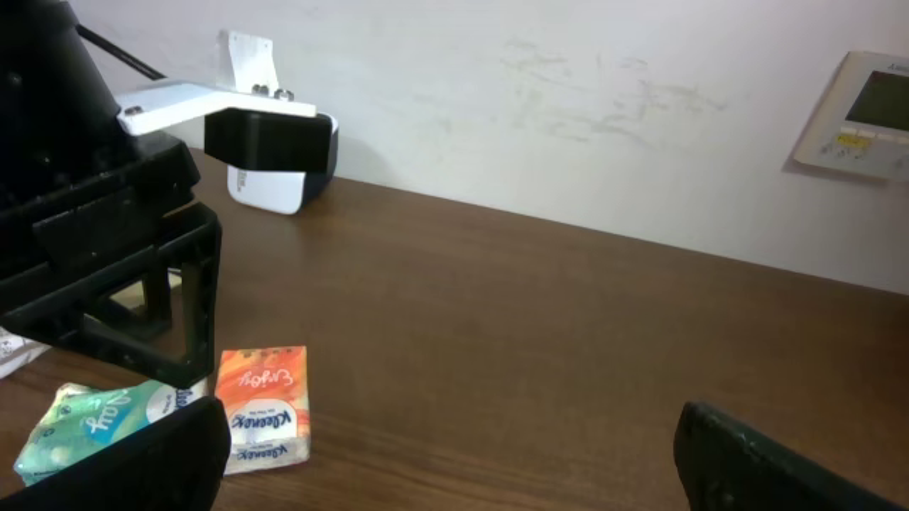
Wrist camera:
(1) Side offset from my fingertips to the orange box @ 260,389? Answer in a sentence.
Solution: Lining my fingers up with the orange box @ 260,389 takes a sideways move of 11.0 cm left.
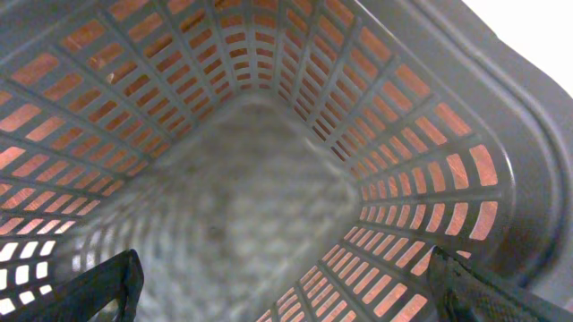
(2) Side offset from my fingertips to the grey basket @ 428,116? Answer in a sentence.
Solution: Lining my fingers up with the grey basket @ 428,116 takes a sideways move of 9.6 cm right.
